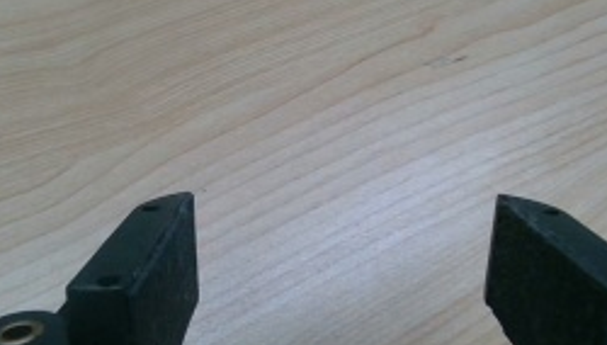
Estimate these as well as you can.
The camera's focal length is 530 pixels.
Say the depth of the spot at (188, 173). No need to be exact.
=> Around 18 cm.
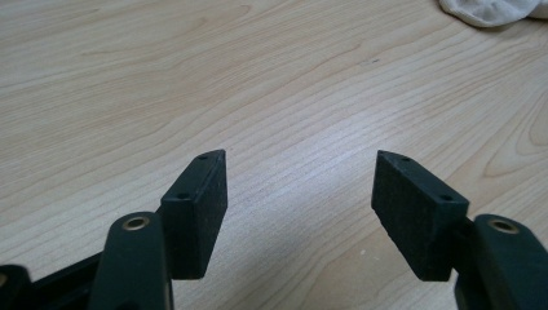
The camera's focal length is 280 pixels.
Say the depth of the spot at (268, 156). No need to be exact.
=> Around 16 cm.
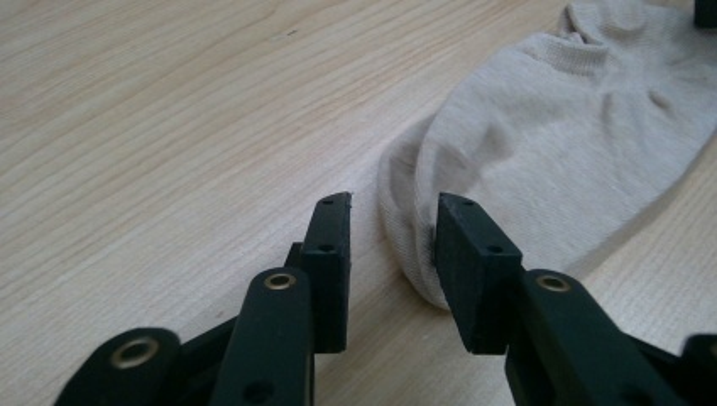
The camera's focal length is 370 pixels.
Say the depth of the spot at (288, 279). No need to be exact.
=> Around 7 cm.
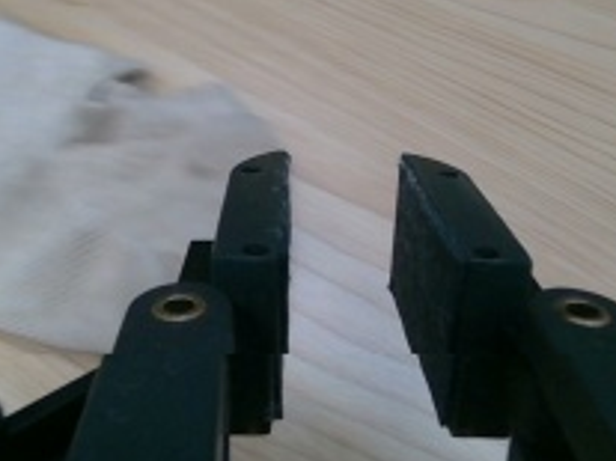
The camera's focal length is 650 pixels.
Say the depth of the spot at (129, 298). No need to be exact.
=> Around 15 cm.
